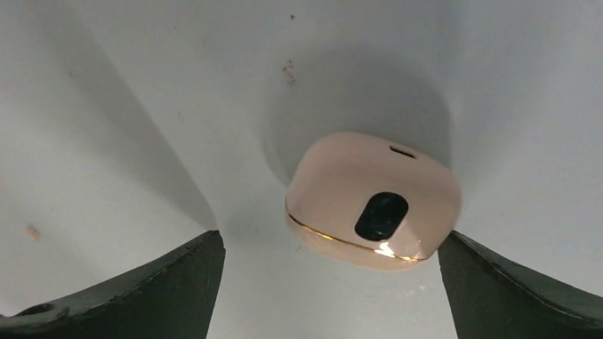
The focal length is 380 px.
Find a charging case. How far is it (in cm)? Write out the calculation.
Position in the image: (374, 196)
Endpoints: (294, 176), (450, 230)
Size in pixels = sqrt((450 - 294)^2 + (230 - 176)^2) = 165 px
Real size: about 5.1 cm
Depth = focal length * real size / size in pixels = 380 * 5.1 / 165 = 11.7 cm
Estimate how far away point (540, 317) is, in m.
0.078
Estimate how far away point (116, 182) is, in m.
0.140
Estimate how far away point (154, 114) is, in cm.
12.2
